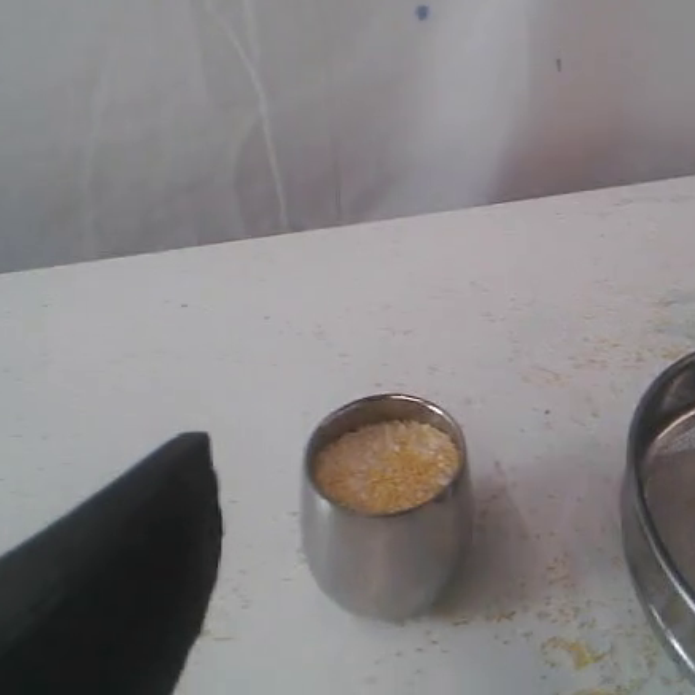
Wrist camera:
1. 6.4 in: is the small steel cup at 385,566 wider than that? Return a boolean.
false
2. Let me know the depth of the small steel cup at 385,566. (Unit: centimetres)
30.7
